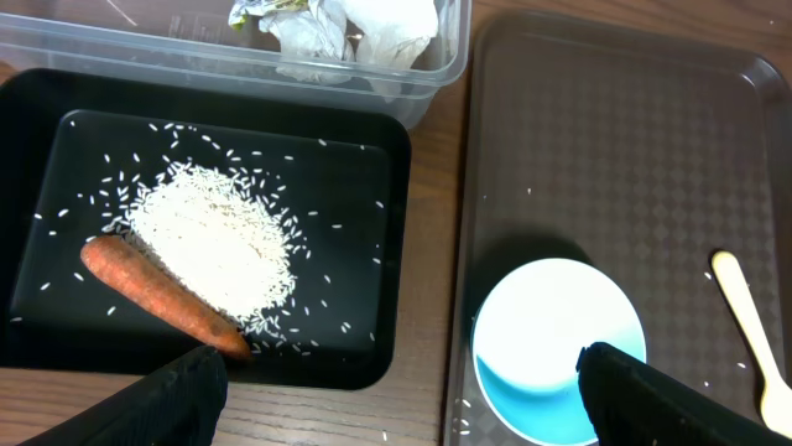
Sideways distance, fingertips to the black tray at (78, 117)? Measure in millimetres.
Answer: Left 239 mm.
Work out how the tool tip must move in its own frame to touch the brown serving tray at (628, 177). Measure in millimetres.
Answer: Right 197 mm, then down 43 mm, then forward 256 mm.
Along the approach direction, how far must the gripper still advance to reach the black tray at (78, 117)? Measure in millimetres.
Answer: 230 mm.
